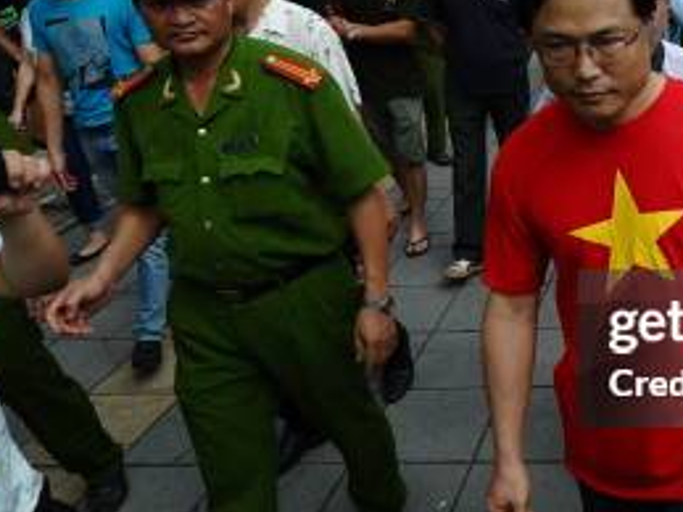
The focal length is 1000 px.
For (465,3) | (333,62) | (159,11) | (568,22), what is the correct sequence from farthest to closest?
(465,3) → (333,62) → (159,11) → (568,22)

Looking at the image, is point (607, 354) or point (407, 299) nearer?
point (607, 354)

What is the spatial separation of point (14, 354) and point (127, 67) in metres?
2.00

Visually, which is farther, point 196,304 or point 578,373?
point 196,304

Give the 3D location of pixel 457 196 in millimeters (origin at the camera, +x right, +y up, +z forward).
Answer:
(634, 324, 5401)

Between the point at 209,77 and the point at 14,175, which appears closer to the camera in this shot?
the point at 14,175

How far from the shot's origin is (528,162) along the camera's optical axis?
2.08 metres

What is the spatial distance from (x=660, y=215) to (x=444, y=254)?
12.7ft

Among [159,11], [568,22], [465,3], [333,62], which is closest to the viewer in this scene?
[568,22]

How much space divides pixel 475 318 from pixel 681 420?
2928mm

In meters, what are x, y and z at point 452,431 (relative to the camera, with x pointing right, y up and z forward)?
(0.44, -0.69, 4.01)

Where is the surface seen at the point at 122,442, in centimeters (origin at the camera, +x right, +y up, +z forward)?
(-91, -77, 436)

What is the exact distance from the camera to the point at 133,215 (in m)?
3.05

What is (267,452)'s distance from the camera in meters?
3.06

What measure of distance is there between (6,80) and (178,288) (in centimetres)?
564

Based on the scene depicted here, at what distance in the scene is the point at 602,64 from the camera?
73.7 inches

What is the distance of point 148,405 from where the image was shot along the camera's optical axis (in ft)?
15.2

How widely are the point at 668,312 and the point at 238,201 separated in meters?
1.28

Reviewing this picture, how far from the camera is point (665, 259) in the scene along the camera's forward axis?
6.45 feet

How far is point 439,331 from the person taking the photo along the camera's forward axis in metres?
4.88

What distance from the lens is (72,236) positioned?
6.86 metres

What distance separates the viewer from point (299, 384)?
9.85 feet

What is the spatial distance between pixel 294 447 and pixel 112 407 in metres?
1.07
